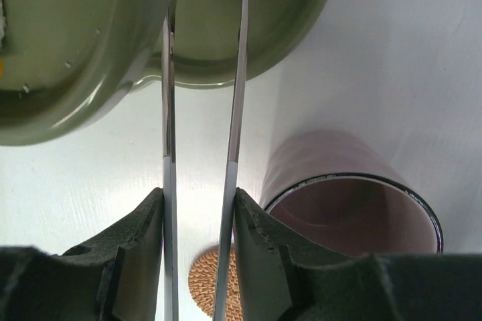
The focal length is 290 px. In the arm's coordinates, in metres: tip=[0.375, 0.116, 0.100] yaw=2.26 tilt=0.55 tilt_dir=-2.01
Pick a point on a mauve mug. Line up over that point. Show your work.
Mauve mug: at (337, 195)
Where the gripper would land: (228, 139)
Error right in the picture ≈ 0.086 m
Error up in the picture ≈ -0.037 m
Picture right, in the arm's axes = (cos(yaw), sin(yaw)) = (cos(2.26), sin(2.26)) = (-0.636, 0.772)
Picture up, in the arm's axes = (-sin(yaw), cos(yaw)) = (-0.772, -0.636)
Move = error right · picture right + error up · picture up = 0.086 · (-0.636, 0.772) + (-0.037) · (-0.772, -0.636) = (-0.026, 0.090) m
New position = tip + move = (0.375, 0.116) + (-0.026, 0.090) = (0.349, 0.206) m
Distance to move = √((-0.026)² + 0.090²) = 0.094 m
Already lined up (within 0.02 m)? 0.094 ≥ 0.02, so no
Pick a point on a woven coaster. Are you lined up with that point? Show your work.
Woven coaster: at (203, 269)
Where the gripper would land: (228, 139)
Error right in the picture ≈ -0.019 m
Error up in the picture ≈ -0.133 m
Picture right, in the arm's axes = (cos(yaw), sin(yaw)) = (cos(2.26), sin(2.26)) = (-0.636, 0.772)
Picture up, in the arm's axes = (-sin(yaw), cos(yaw)) = (-0.772, -0.636)
Move = error right · picture right + error up · picture up = -0.019 · (-0.636, 0.772) + (-0.133) · (-0.772, -0.636) = (0.115, 0.070) m
New position = tip + move = (0.375, 0.116) + (0.115, 0.070) = (0.490, 0.186) m
Distance to move = √(0.115² + 0.070²) = 0.135 m
Lined up (within 0.02 m)? 0.135 ≥ 0.02, so no
